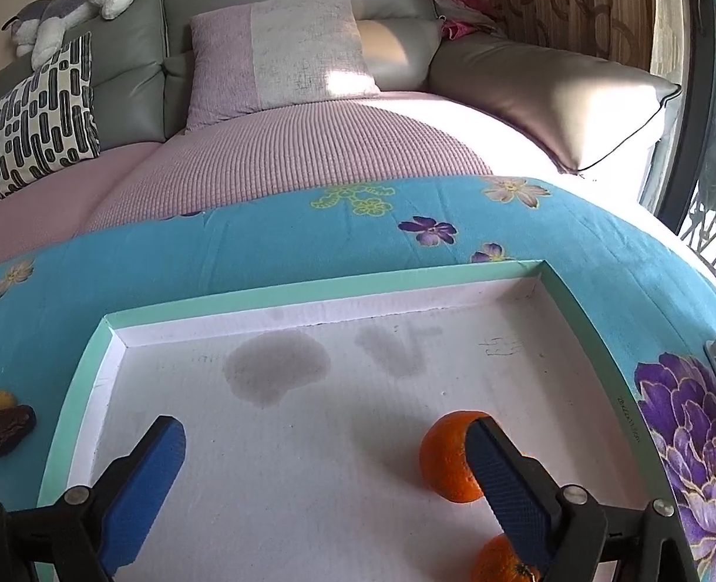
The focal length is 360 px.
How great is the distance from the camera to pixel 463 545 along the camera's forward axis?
11.9 centimetres

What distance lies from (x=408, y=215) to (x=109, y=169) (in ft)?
2.217

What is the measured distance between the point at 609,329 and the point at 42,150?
1069 mm

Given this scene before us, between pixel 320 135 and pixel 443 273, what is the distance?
0.352 m

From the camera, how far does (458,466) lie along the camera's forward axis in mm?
121

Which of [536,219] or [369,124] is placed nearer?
[536,219]

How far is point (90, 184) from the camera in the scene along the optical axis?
0.544m

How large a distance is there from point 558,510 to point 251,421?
14.7cm

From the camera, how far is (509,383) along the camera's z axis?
17.8 cm

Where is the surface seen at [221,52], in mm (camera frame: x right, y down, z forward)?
(-273, -518, 606)

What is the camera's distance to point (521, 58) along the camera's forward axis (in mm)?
546

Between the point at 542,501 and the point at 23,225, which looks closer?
the point at 542,501

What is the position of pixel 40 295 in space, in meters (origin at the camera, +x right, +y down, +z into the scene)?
(-0.323, -0.003, 0.263)

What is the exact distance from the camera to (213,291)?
0.249 meters

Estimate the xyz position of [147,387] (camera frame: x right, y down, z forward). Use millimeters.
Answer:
(-124, 56, 182)

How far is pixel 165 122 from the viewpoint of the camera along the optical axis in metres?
0.793

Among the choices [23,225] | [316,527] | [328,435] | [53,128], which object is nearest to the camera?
[316,527]

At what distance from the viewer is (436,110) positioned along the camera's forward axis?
0.549 meters

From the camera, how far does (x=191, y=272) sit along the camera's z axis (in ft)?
0.879

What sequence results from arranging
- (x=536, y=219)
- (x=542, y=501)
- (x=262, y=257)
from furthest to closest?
(x=536, y=219) > (x=262, y=257) > (x=542, y=501)

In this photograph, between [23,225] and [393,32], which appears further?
[393,32]

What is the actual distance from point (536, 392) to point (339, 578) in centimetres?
13.5

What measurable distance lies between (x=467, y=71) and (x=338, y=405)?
778mm
